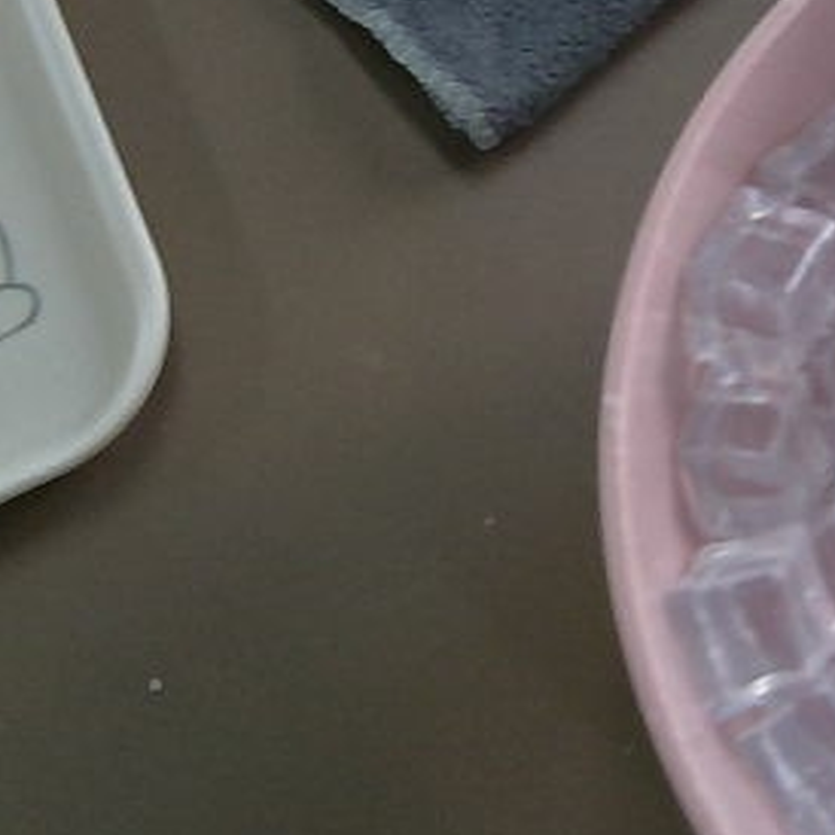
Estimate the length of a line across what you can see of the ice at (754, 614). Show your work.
Actual size ≈ 2.5 cm
Endpoints: (726, 544), (785, 688)
Size in pixels = √((785 − 726)² + (688 − 544)²) = 156 px
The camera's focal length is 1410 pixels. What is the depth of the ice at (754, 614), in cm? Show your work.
Depth = focal length × actual size ÷ size in pixels = 1410 × 2.5 ÷ 156 = 22.6 cm
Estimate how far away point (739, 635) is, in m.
0.219
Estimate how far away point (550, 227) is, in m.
0.313
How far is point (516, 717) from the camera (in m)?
0.287
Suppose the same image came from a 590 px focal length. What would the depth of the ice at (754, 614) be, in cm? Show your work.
Depth = focal length × actual size ÷ size in pixels = 590 × 2.5 ÷ 156 = 9.5 cm
